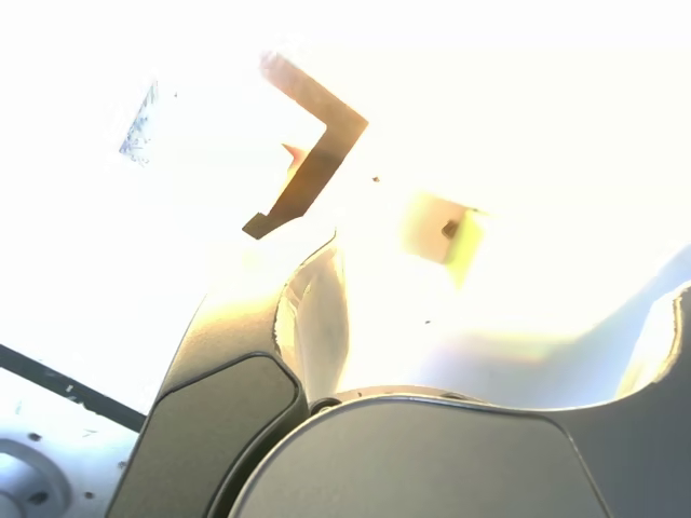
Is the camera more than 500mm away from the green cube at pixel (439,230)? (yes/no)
No
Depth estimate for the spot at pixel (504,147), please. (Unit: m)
0.23m
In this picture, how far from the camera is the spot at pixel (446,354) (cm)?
29cm
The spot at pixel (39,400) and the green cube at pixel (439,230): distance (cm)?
31cm
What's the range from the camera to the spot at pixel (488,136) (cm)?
23cm
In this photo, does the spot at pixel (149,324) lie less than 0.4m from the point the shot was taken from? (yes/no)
Yes
